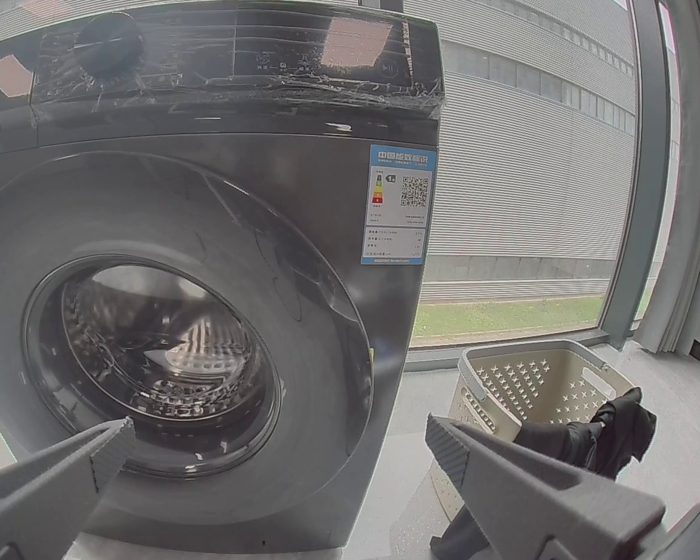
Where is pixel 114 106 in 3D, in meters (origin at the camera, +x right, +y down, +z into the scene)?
(-0.181, -0.142, 0.178)

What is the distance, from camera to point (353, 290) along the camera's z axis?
0.982ft

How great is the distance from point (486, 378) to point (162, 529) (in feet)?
2.347

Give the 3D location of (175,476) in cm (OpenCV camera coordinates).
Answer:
(-20.7, 25.8, 31.4)

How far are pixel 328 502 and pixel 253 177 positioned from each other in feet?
1.549

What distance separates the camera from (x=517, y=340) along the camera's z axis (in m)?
1.350

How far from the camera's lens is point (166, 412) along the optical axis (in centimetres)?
37.1

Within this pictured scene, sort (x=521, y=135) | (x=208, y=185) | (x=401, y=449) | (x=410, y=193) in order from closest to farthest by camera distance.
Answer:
(x=208, y=185) → (x=410, y=193) → (x=401, y=449) → (x=521, y=135)

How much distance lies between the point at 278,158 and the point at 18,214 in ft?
0.759

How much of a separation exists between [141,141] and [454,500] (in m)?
0.805

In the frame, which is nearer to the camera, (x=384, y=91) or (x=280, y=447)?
(x=384, y=91)

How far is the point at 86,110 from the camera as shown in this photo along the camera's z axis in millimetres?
171

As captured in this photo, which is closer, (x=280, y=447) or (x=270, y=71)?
(x=270, y=71)

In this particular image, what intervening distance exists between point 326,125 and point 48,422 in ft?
1.486

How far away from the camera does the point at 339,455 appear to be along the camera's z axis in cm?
31.3

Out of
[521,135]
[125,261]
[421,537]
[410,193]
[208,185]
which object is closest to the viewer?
[208,185]

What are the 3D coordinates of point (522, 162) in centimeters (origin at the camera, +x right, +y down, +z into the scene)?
(63.5, -40.5, 104.1)

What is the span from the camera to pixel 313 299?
0.245m

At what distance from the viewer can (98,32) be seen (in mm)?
152

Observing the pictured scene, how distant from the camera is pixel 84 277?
0.781ft

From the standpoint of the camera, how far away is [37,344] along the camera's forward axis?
227 mm

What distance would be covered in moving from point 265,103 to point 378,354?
0.873 ft

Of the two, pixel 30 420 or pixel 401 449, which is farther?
pixel 401 449
